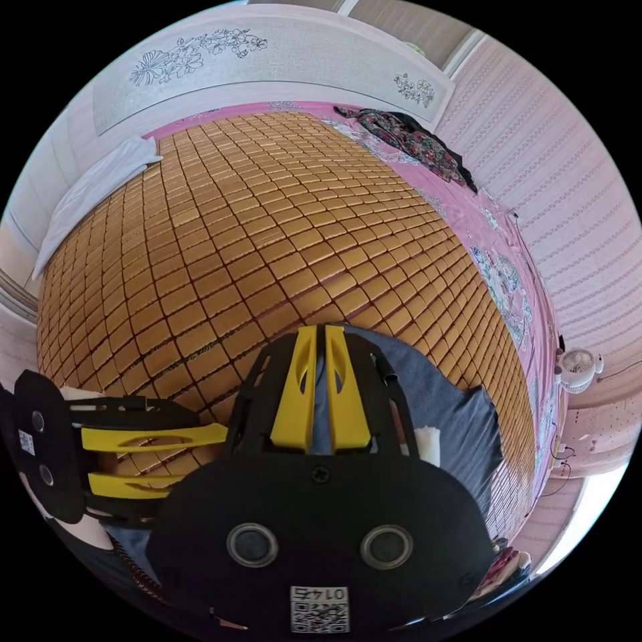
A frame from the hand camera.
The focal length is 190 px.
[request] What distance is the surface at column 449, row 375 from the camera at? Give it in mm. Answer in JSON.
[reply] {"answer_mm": 296}
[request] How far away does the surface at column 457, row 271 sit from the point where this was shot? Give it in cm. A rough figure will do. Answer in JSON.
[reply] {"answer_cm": 39}
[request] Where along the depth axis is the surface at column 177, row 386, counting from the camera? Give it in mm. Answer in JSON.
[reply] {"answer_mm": 182}
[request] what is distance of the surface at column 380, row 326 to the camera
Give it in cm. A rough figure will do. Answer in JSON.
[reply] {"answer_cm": 28}
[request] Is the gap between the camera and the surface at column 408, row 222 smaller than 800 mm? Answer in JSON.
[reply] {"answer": true}
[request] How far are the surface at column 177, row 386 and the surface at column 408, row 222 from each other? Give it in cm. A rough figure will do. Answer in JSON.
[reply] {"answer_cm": 54}
